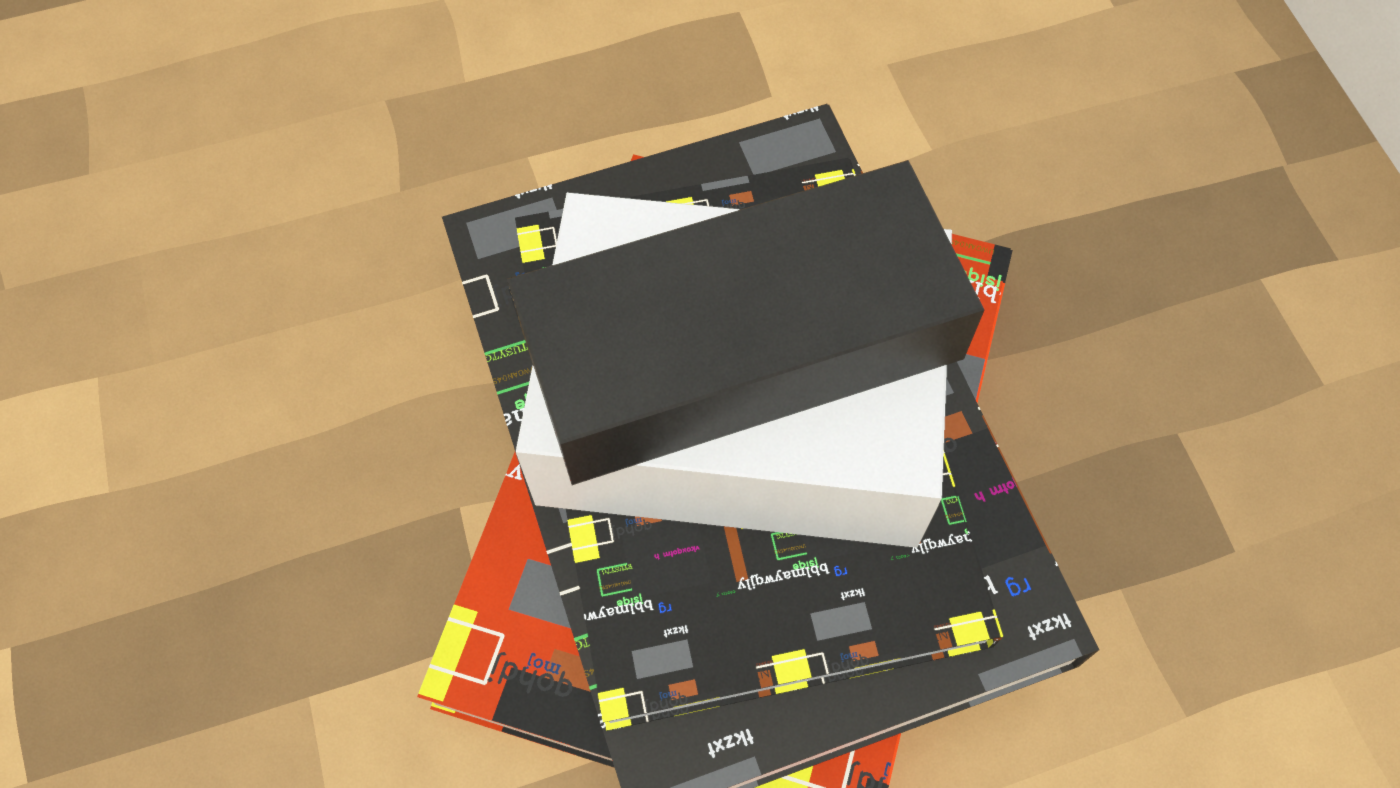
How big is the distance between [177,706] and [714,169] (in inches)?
11.49

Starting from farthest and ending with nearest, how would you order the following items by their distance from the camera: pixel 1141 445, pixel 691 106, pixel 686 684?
pixel 691 106 → pixel 1141 445 → pixel 686 684

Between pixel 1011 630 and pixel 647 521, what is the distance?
0.129 meters

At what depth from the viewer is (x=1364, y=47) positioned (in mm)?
557

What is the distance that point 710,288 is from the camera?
0.362 meters

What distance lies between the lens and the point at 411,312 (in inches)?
20.87

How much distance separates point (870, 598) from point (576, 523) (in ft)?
0.334

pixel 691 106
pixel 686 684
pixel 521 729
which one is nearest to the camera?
pixel 686 684

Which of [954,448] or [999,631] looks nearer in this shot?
[999,631]

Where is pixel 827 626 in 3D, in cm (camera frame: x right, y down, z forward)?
(4.2, 7.6, 40.4)

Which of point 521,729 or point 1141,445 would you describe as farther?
point 1141,445

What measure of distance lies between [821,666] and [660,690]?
53 millimetres

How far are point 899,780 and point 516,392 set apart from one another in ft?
0.654

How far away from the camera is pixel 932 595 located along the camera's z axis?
1.338 ft

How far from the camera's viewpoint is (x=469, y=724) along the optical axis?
0.456 m

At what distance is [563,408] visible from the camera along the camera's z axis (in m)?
0.346

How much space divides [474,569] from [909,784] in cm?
17.7

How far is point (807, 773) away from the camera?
16.75 inches

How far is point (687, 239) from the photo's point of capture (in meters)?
0.370

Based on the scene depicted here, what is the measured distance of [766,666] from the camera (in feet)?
1.306

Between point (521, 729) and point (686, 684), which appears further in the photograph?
point (521, 729)

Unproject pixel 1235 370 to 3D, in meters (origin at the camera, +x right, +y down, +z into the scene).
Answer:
(0.224, -0.010, 0.516)

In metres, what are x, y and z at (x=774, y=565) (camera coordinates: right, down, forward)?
(0.025, 0.057, 0.412)
